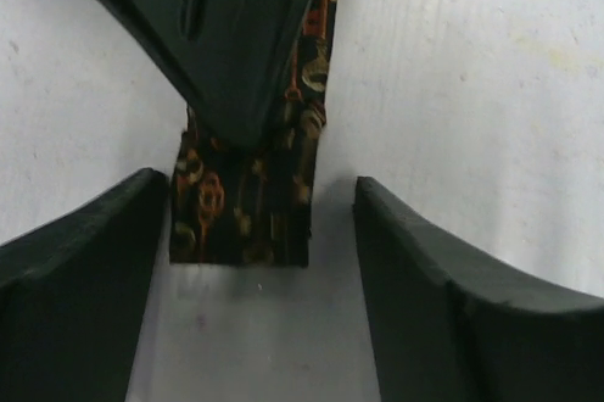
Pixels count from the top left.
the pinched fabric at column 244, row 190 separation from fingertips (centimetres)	1.0
